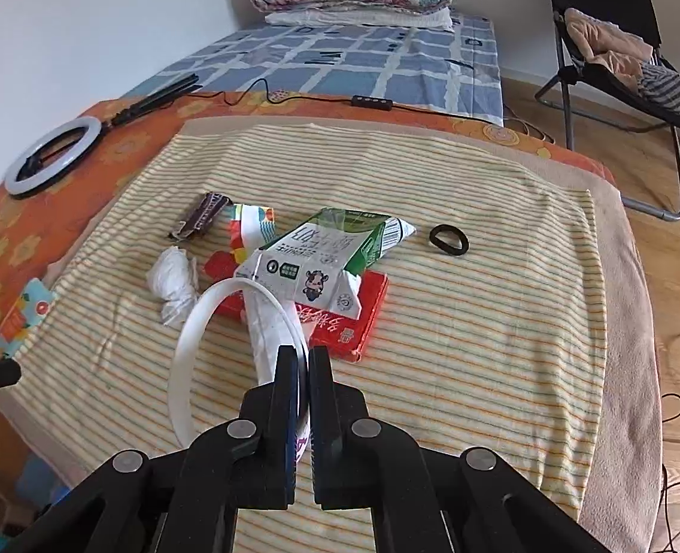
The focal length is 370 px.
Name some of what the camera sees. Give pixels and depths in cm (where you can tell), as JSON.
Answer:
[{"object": "striped towel", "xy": [460, 331], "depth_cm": 28.8}, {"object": "white plastic ring", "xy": [197, 337]}, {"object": "black hair tie", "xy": [449, 241]}]

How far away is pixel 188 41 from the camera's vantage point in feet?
3.26

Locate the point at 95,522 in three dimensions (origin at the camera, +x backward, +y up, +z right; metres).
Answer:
(-0.049, -0.050, -0.046)

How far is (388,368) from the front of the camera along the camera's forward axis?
0.886 ft

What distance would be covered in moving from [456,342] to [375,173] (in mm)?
218

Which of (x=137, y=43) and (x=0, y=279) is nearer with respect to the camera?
(x=0, y=279)

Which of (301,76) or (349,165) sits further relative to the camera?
(301,76)

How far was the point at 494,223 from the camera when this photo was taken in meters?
0.36

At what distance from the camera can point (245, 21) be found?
1.22 m

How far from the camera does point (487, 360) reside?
27.2 cm

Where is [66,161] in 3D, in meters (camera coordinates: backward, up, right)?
(-0.500, 0.203, -0.484)

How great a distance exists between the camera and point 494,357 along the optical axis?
0.27 meters

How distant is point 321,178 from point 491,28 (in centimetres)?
123.2

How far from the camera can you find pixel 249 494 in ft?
0.22

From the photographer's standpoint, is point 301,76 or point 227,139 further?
point 301,76

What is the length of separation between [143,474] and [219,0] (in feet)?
4.96

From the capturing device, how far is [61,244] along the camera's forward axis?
1.291 feet

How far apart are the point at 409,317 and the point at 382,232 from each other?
0.07 metres
